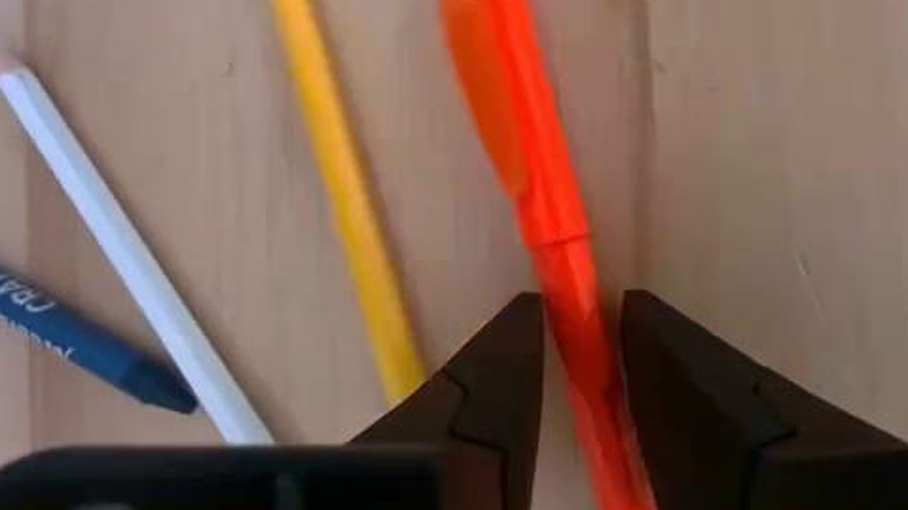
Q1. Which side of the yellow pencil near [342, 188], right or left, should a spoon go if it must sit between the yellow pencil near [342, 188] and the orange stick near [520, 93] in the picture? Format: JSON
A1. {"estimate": "right"}

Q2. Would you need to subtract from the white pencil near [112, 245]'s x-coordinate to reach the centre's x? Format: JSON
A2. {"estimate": "no"}

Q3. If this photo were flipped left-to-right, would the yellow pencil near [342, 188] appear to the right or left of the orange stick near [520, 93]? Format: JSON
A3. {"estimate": "right"}

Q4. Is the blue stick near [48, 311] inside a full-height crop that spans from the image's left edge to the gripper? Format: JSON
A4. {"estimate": "yes"}

